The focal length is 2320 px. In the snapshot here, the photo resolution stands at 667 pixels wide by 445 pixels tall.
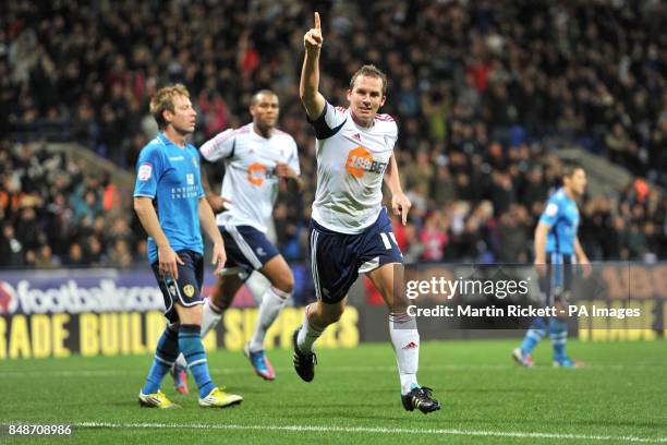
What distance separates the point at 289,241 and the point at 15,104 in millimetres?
7303

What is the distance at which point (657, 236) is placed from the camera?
162 ft

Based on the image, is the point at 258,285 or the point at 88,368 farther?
the point at 258,285

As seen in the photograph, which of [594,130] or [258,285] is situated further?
[594,130]

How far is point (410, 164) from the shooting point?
4900 cm

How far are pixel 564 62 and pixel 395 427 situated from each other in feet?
144

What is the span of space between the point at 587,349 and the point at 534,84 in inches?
830

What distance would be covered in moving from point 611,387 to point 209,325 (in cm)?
426

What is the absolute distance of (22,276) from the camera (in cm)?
3659

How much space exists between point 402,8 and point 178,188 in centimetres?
4103

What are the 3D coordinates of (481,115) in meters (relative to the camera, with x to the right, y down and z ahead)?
(3.53, -2.56, 55.47)

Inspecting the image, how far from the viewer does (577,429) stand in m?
16.1

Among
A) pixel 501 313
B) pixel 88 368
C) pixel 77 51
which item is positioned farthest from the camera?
pixel 77 51

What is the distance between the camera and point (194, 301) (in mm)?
18859

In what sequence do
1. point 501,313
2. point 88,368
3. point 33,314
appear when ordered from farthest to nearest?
point 33,314
point 88,368
point 501,313

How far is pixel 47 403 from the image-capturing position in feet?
68.2

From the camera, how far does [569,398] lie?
67.6 feet

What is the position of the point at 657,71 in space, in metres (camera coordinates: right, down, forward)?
(8.52, -3.97, 61.00)

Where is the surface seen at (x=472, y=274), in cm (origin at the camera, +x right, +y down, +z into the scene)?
(107, 40, 1781)

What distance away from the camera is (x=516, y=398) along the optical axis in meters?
20.6

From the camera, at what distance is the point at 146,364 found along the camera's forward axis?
31234 millimetres

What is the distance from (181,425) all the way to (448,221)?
30.2m

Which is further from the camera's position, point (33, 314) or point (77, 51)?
point (77, 51)
